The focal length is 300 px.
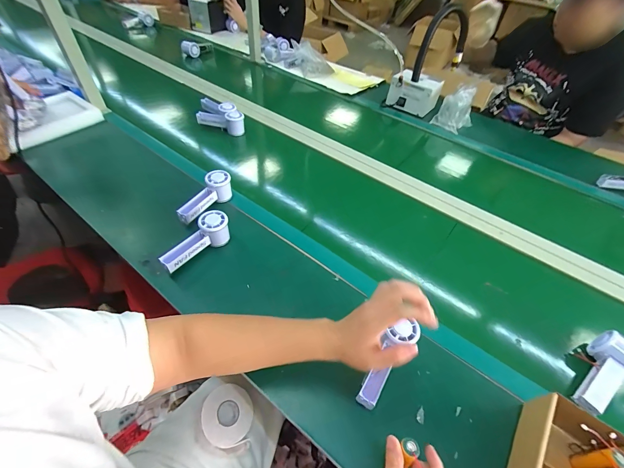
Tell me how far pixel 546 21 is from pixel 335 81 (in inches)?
34.27

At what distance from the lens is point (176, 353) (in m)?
0.416

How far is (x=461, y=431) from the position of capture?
43.7 cm

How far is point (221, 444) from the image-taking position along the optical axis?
0.511 metres

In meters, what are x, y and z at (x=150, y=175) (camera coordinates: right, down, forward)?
(-0.483, -0.177, 0.885)

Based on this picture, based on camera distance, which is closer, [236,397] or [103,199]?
[236,397]

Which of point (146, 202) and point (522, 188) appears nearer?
point (146, 202)

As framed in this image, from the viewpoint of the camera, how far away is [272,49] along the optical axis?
1.471 m

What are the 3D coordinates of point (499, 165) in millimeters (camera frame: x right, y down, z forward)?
(849, -312, 1341)

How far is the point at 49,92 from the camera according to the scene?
1042 mm

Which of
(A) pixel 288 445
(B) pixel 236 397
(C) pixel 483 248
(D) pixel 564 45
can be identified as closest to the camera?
(B) pixel 236 397

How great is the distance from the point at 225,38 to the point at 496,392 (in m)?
2.041

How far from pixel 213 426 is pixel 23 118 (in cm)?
100.0

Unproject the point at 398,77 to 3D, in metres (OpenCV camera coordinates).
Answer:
(0.326, -0.591, 1.118)

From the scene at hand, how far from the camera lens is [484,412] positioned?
1.493ft

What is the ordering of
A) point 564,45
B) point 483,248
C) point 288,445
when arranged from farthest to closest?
point 564,45
point 288,445
point 483,248

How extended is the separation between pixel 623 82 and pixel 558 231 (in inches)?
22.69

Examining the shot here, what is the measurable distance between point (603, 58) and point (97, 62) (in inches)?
100.44

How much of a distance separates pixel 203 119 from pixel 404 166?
94.2 centimetres

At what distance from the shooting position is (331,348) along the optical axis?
1.258 ft

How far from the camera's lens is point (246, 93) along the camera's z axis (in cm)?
176.5

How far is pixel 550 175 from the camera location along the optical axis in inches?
38.44

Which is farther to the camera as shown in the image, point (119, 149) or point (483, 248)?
point (119, 149)
